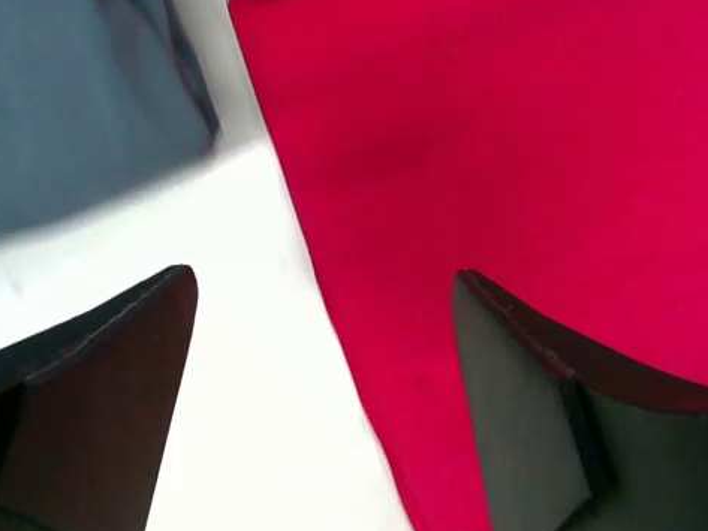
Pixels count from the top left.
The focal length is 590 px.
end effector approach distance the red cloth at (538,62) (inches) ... 5.2
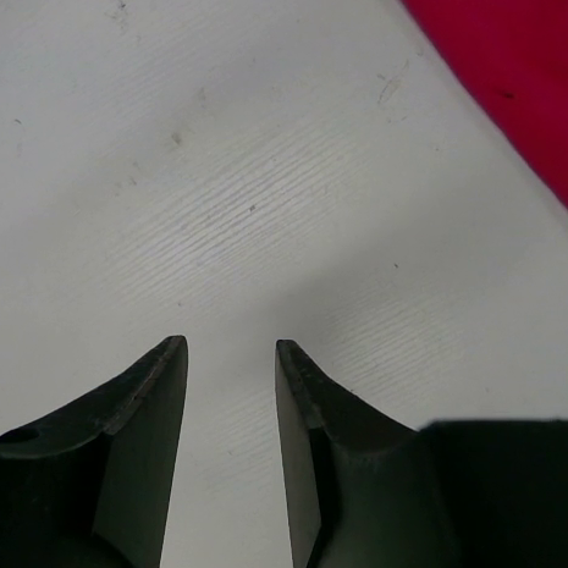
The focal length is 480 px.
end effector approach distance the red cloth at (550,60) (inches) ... 7.2
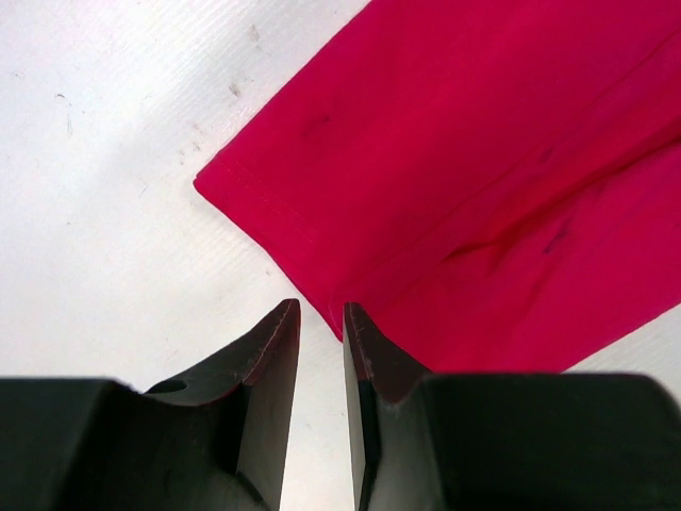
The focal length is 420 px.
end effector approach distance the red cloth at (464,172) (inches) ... 3.5
